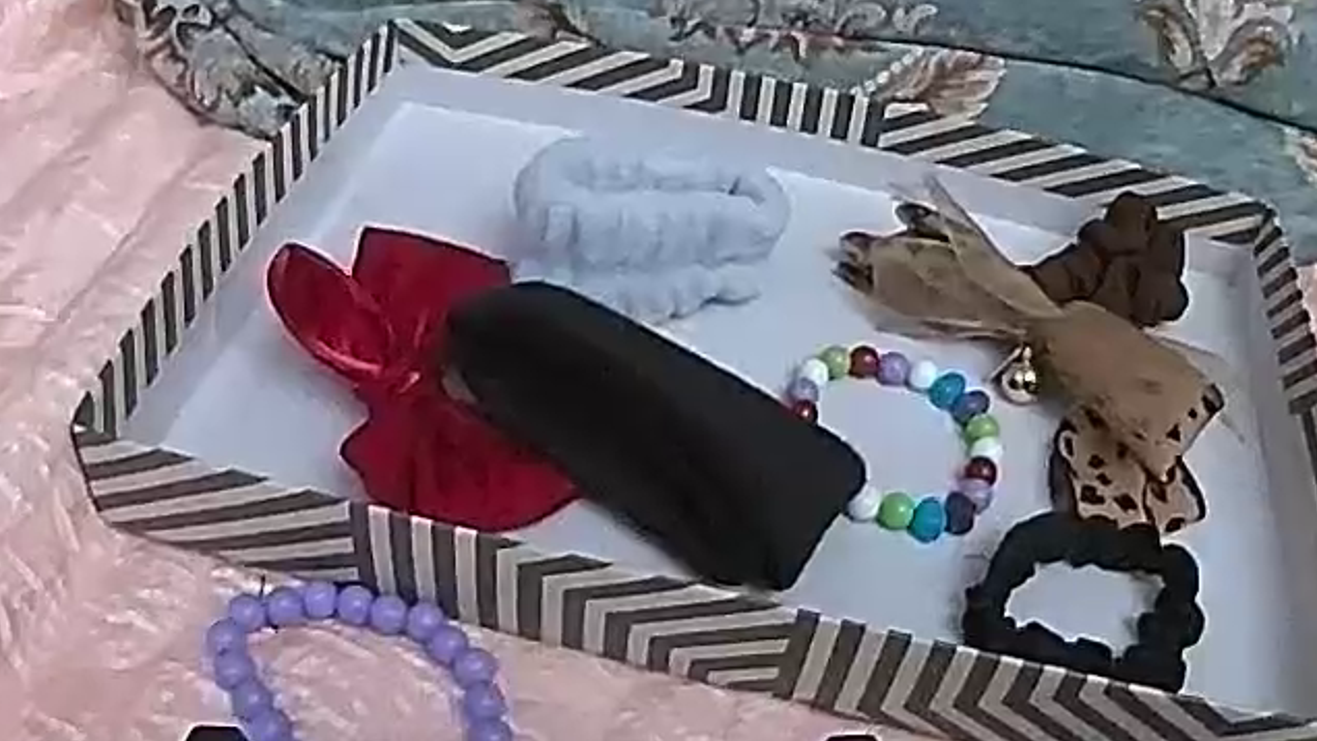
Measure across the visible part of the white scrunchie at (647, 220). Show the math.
Physical size: about 7.8 cm
Edge pixels: (513, 212), (775, 249)
Apparent size = sqrt((775 - 513)^2 + (249 - 212)^2) = 265 px
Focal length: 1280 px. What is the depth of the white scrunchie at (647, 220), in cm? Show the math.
Distance = focal length * physical size / apparent size = 1280 * 7.8 / 265 = 37.7 cm
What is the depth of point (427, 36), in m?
0.45
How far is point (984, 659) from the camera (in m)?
0.26
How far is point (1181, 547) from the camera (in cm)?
30.7
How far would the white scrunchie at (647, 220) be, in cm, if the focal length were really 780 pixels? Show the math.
Distance = focal length * physical size / apparent size = 780 * 7.8 / 265 = 23.0 cm
